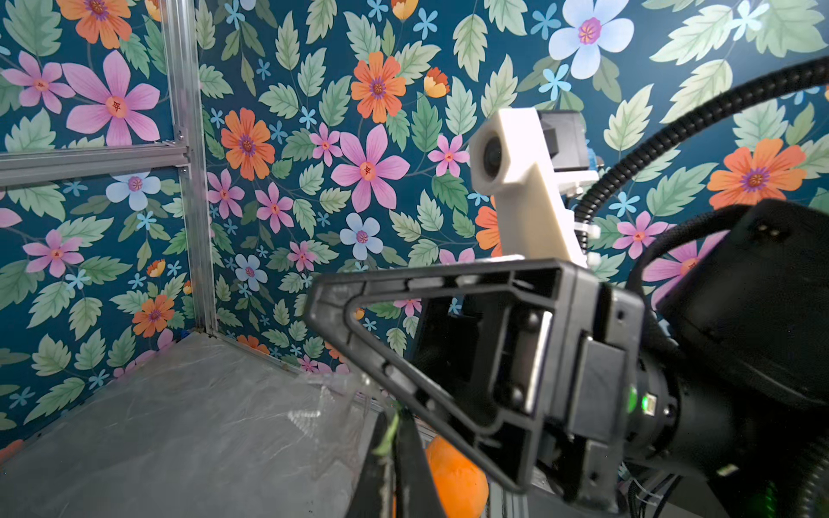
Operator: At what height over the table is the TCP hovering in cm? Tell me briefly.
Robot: The tips are 47.8 centimetres up.
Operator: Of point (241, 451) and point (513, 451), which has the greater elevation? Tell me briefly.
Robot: It's point (513, 451).
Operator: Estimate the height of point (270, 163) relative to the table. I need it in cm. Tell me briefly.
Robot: Its height is 42.2 centimetres.
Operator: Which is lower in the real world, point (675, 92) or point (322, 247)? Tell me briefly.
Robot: It's point (322, 247).
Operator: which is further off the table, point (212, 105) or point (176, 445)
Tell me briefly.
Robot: Point (212, 105) is higher.
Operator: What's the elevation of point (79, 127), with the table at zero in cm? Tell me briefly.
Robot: It's 43.5 centimetres up.
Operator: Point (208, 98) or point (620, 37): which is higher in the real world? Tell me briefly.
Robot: Point (620, 37) is higher.
